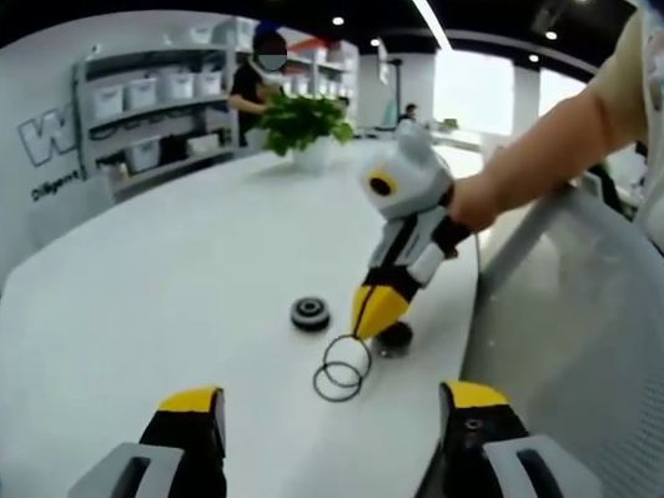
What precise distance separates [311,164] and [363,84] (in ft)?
15.39

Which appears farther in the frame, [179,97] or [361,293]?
[179,97]

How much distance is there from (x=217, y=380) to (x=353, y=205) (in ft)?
1.58

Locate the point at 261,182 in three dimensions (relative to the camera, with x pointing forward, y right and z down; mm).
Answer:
(828, -228, -218)

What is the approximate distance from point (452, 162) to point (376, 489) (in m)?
1.30

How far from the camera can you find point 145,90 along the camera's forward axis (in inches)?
53.91

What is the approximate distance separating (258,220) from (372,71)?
16.903 feet

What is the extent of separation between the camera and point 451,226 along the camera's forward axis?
21.7 centimetres

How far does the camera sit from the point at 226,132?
255.6 centimetres

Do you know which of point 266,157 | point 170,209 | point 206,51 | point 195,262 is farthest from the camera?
point 206,51

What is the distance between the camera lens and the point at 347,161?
42.06 inches

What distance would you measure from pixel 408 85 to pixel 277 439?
568.6cm

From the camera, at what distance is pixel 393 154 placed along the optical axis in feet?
0.72

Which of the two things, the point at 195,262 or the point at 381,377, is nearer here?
the point at 381,377

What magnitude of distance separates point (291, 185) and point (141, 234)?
448 mm

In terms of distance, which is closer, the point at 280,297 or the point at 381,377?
the point at 381,377

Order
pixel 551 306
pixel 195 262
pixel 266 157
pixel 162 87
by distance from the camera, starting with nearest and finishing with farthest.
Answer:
pixel 551 306, pixel 195 262, pixel 266 157, pixel 162 87

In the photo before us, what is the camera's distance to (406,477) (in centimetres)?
13.6

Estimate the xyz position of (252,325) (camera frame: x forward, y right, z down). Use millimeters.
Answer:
(282, -90, 86)

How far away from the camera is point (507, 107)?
3.62 meters

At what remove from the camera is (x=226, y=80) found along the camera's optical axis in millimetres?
2011

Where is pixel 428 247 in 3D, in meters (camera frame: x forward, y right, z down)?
(0.203, 0.077, -0.002)

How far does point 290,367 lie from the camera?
0.23 m
